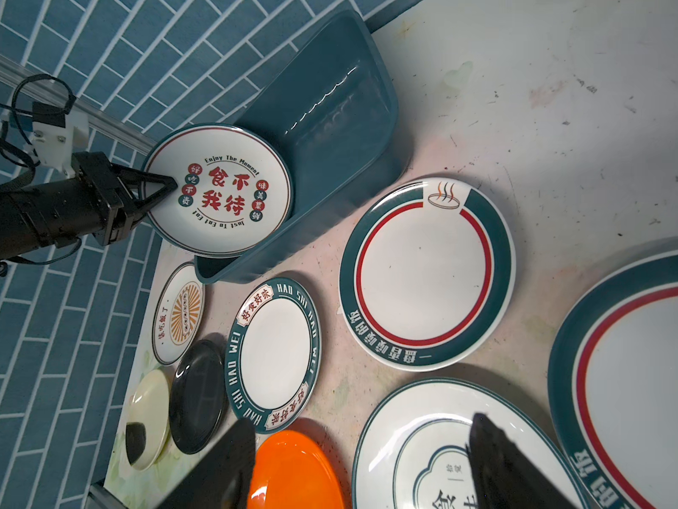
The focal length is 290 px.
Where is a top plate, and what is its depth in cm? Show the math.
Position in the image: (226, 207)
Edges: (211, 124), (225, 257)
Size in the image = sqrt((225 - 211)^2 + (257 - 124)^2) = 134 px
Actual size ≈ 17.9 cm
Distance from the camera = focal length * actual size / size in the image = 290 * 17.9 / 134 = 38.7 cm
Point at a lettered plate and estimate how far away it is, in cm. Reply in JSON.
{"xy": [274, 338], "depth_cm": 40.1}
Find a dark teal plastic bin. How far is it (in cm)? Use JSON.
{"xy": [325, 112], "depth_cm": 45.2}
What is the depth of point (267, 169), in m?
0.431
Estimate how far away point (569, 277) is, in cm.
22.9
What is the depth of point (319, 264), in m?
0.385
